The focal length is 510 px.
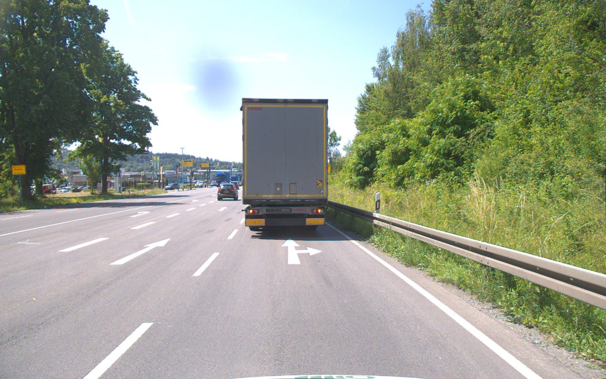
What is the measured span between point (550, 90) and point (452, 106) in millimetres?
4866

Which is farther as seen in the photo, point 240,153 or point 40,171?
point 40,171

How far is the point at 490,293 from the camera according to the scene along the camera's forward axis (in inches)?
268

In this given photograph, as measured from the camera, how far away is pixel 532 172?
50.5 ft

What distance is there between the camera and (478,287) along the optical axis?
716cm

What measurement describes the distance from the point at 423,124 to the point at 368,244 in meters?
12.0

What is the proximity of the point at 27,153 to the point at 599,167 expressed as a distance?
39.7 m

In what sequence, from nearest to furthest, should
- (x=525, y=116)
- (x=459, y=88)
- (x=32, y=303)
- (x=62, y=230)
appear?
(x=32, y=303) → (x=62, y=230) → (x=525, y=116) → (x=459, y=88)

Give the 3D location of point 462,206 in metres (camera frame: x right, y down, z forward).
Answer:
(5.18, 0.63, 17.04)

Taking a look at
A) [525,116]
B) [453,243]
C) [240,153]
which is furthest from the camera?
[525,116]

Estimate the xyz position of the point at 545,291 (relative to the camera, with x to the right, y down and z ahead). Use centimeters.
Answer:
(271, 115, 582)

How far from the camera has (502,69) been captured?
2630 centimetres

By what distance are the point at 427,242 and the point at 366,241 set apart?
4.32 m

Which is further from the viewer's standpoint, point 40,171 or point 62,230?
point 40,171

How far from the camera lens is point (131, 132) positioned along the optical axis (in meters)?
63.1

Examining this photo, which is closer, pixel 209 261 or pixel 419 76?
pixel 209 261

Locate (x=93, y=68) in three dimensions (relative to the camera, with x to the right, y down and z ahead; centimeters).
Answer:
(-1733, -905, 4113)

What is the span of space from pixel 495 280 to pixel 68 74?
38.6 meters

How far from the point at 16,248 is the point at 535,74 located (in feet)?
62.1

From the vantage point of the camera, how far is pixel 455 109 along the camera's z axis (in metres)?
22.2

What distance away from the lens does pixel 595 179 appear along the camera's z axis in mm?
11865

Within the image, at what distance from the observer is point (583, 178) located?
1301 cm

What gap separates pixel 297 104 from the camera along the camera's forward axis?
1516 cm
